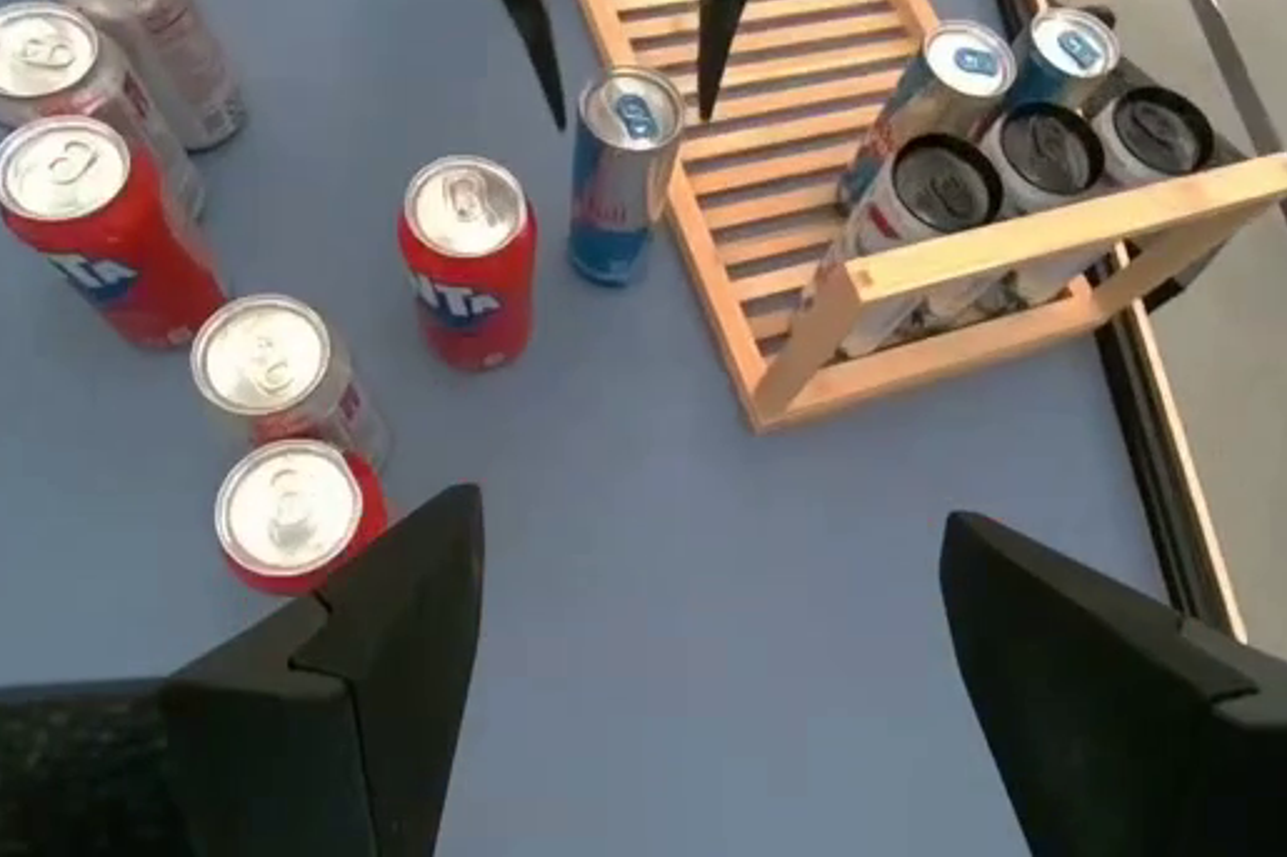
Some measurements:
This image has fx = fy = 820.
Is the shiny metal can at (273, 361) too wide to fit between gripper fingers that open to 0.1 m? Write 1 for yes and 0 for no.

0

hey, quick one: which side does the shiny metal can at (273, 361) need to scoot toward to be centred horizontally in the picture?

Right

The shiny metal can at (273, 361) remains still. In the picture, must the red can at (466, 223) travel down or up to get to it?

Down

